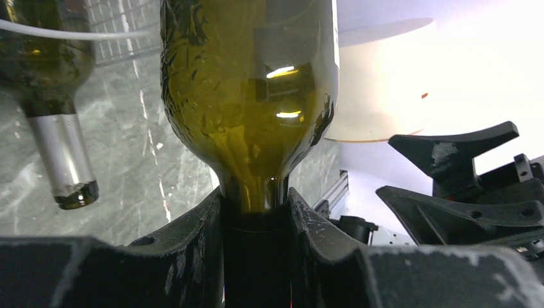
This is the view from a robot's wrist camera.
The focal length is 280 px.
**Question:** Say which is more distant from the camera: the surface at (405, 110) or the bottle near (251, 96). Answer in a sentence.
**Answer:** The surface at (405, 110), it's more distant.

**Question:** Identify whichever of the surface at (107, 141) and the surface at (496, 242) lies farther from the camera. Answer in a sentence.
**Answer:** The surface at (107, 141) is the more distant one.

**Question:** How far does the surface at (44, 110) lie from the point of view of this shot (millimeters)? Tell me briefly.
**Answer:** 181 mm.

